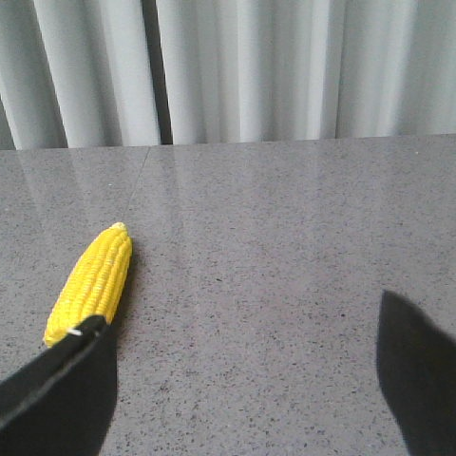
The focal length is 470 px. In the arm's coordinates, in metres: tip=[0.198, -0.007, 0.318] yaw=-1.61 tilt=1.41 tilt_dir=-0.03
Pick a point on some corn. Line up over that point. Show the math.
Corn: at (92, 290)
Going straight down, the gripper lands: below the picture
Gap right in the picture: about -0.139 m
Gap up in the picture: about 0.223 m
Picture right, in the arm's axes = (cos(yaw), sin(yaw)) = (cos(-1.61), sin(-1.61)) = (-0.039, -0.999)
Picture up, in the arm's axes = (-sin(yaw), cos(yaw)) = (0.999, -0.039)
Move = gap right * picture right + gap up * picture up = -0.139 * (-0.039, -0.999) + 0.223 * (0.999, -0.039) = (0.228, 0.130) m
Goal = tip + move = (0.198, -0.007) + (0.228, 0.130) = (0.426, 0.123) m
Distance to move = sqrt(0.228^2 + 0.130^2) = 0.262 m
Lined up to begin with (within 0.02 m)? 0.262 >= 0.02, so no
